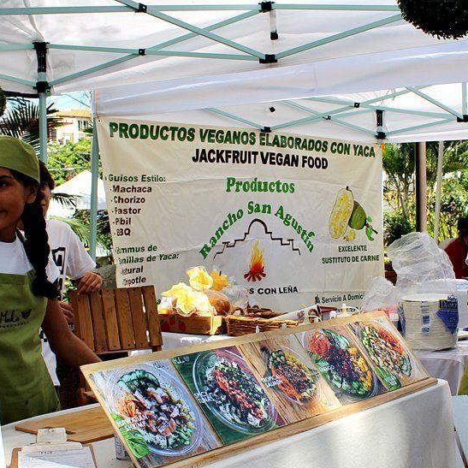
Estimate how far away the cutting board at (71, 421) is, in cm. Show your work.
Opposite edges: (17, 431), (105, 411)
Actual size ≈ 26.4 cm
Apparent size = √((105 - 17)² + (431 - 411)²) = 90 px
Focal length ≈ 810 px
Depth = focal length · actual size / apparent size = 810 · 26.4 / 90 = 237.6 cm
